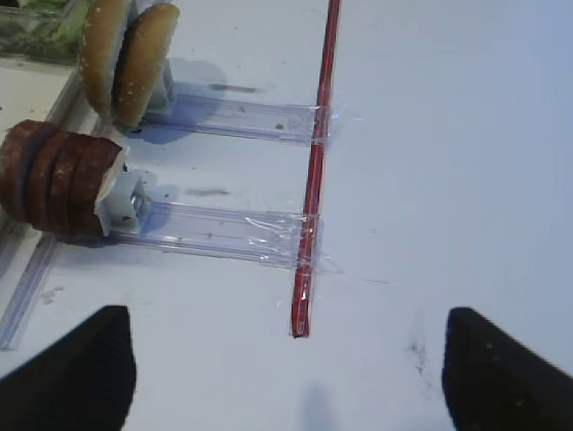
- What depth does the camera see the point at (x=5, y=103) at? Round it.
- 34 cm
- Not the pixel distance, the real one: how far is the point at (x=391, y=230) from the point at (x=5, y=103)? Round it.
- 27 cm
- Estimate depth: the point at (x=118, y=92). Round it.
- 29 cm
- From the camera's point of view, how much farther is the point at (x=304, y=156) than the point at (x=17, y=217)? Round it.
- 7 cm
